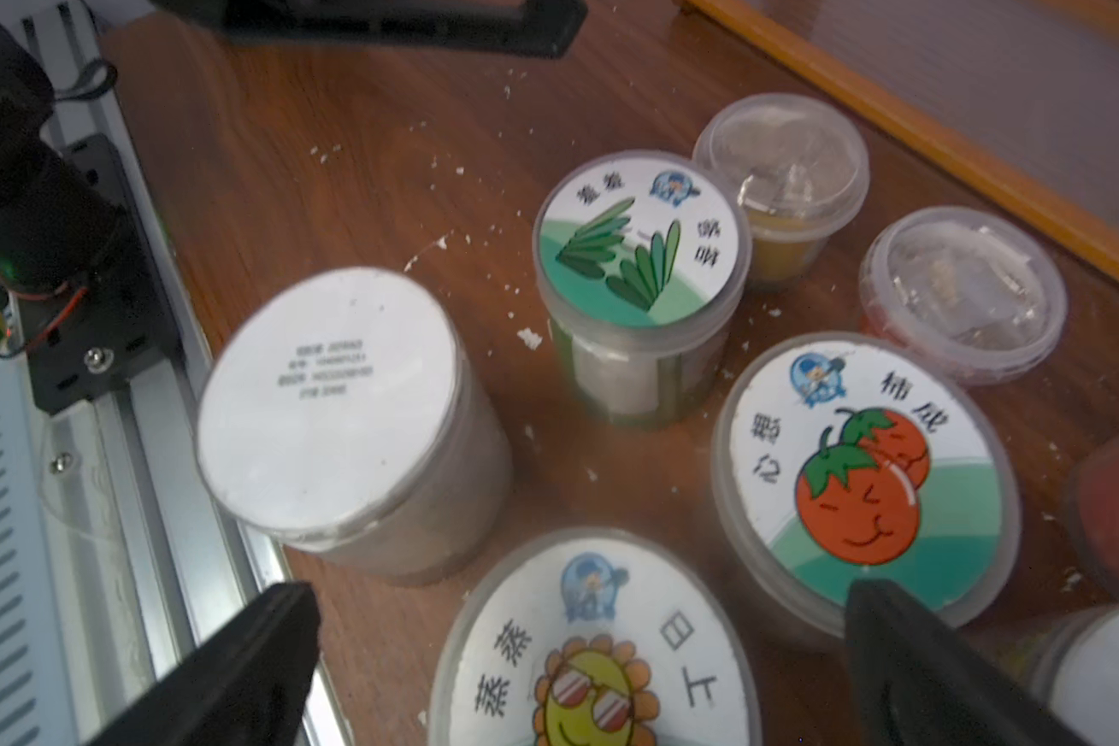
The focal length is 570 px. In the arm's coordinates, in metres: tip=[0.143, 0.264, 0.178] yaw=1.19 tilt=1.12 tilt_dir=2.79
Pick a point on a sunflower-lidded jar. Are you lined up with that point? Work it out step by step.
Sunflower-lidded jar: at (589, 668)
Where the gripper would land if lowered vertically: (575, 666)
Error right in the picture ≈ 0.004 m
Error up in the picture ≈ -0.001 m
Picture right, in the arm's axes = (cos(yaw), sin(yaw)) = (cos(1.19), sin(1.19)) = (0.372, 0.928)
Picture up, in the arm's axes = (-sin(yaw), cos(yaw)) = (-0.928, 0.372)
Move = error right × picture right + error up × picture up = 0.004 × (0.372, 0.928) + (-0.001) × (-0.928, 0.372) = (0.002, 0.003) m
Goal = tip + move = (0.143, 0.264) + (0.002, 0.003) = (0.145, 0.267) m
Length of the move = √(0.002² + 0.003²) = 0.004 m
Lined up (within 0.02 m)? 0.004 < 0.02, so yes
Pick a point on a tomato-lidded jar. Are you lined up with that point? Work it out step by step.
Tomato-lidded jar: at (866, 474)
Where the gripper would land if lowered vertically: (575, 666)
Error right in the picture ≈ 0.086 m
Error up in the picture ≈ 0.045 m
Picture right, in the arm's axes = (cos(yaw), sin(yaw)) = (cos(1.19), sin(1.19)) = (0.372, 0.928)
Picture up, in the arm's axes = (-sin(yaw), cos(yaw)) = (-0.928, 0.372)
Move = error right × picture right + error up × picture up = 0.086 × (0.372, 0.928) + 0.045 × (-0.928, 0.372) = (-0.010, 0.097) m
Goal = tip + move = (0.143, 0.264) + (-0.010, 0.097) = (0.133, 0.361) m
Length of the move = √((-0.010)² + 0.097²) = 0.098 m
Lined up (within 0.02 m)? 0.098 ≥ 0.02, so no
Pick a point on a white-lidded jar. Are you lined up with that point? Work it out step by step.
White-lidded jar: at (331, 402)
Where the gripper would land if lowered vertically: (575, 666)
Error right in the picture ≈ -0.071 m
Error up in the picture ≈ 0.061 m
Picture right, in the arm's axes = (cos(yaw), sin(yaw)) = (cos(1.19), sin(1.19)) = (0.372, 0.928)
Picture up, in the arm's axes = (-sin(yaw), cos(yaw)) = (-0.928, 0.372)
Move = error right × picture right + error up × picture up = -0.071 × (0.372, 0.928) + 0.061 × (-0.928, 0.372) = (-0.083, -0.043) m
Goal = tip + move = (0.143, 0.264) + (-0.083, -0.043) = (0.060, 0.221) m
Length of the move = √((-0.083)² + (-0.043)²) = 0.093 m
Lined up (within 0.02 m)? 0.093 ≥ 0.02, so no
